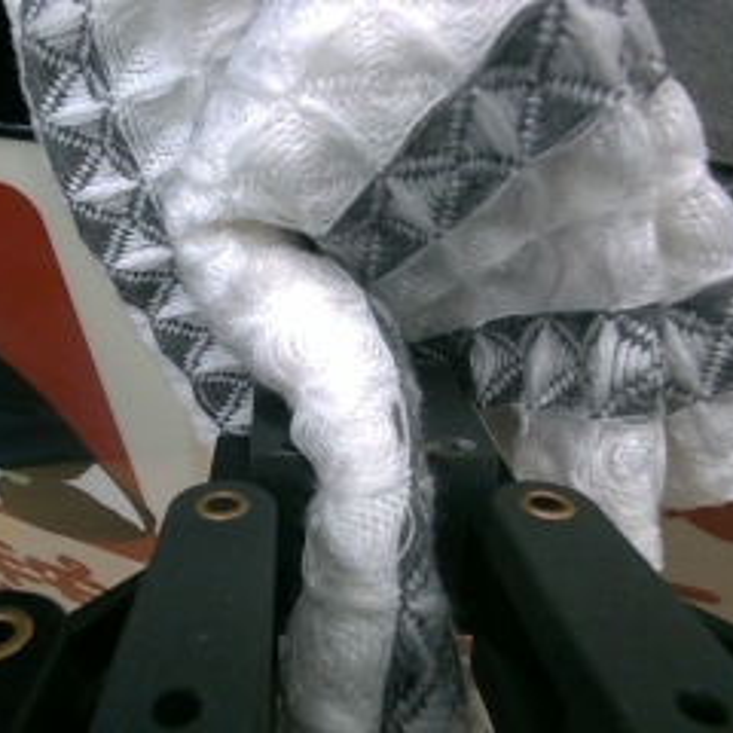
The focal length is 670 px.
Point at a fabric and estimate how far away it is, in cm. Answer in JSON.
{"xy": [377, 181], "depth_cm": 6.9}
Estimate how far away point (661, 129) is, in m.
0.066
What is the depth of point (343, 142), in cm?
6.6
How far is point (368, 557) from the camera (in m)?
0.069
